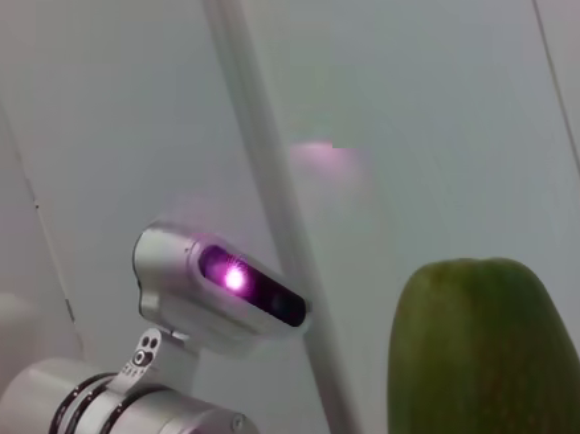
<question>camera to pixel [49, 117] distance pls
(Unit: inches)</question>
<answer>approximately 55.4 inches</answer>
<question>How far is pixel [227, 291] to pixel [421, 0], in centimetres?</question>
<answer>approximately 39.7 centimetres</answer>
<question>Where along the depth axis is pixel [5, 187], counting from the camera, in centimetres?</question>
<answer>approximately 141.0 centimetres</answer>
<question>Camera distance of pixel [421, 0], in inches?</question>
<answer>approximately 28.5 inches</answer>
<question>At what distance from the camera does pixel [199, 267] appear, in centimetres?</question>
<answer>approximately 43.4 centimetres</answer>
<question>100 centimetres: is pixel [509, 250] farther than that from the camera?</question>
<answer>no</answer>
